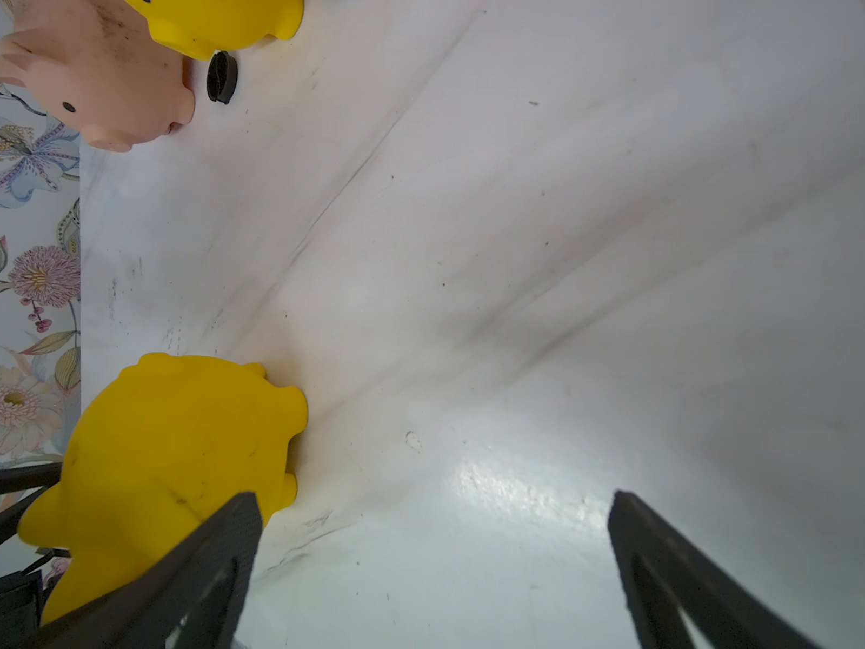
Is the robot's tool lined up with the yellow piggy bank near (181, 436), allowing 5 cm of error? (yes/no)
No.
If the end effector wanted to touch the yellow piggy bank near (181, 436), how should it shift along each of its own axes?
11.8 cm left / 3.7 cm down / 6.5 cm forward.
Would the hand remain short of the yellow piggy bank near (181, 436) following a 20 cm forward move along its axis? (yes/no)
No.
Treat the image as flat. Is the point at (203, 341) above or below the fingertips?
Above.
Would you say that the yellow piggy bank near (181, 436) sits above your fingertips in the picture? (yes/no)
Yes.
